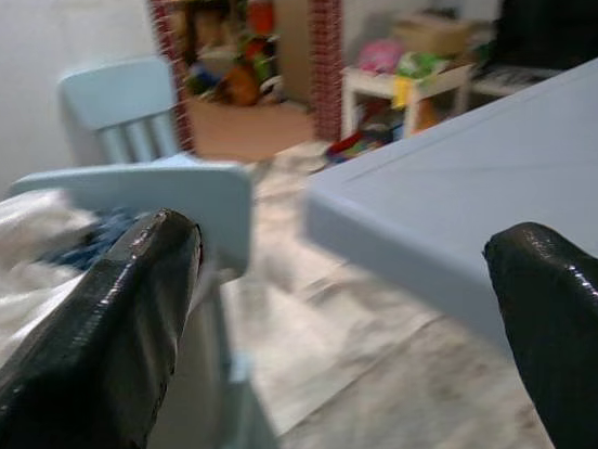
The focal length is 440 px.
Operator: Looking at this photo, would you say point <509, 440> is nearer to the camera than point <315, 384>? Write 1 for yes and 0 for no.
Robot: 1
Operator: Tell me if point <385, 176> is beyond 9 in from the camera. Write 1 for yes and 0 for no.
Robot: 1
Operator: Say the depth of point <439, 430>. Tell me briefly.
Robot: Roughly 36.1 in from the viewpoint.
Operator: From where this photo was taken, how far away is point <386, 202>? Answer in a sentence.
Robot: It's roughly 11.3 in from the lens.
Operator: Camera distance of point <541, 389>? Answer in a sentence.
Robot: I'd estimate 3.2 in.
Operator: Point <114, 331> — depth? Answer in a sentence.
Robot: I'd say 2.5 in.
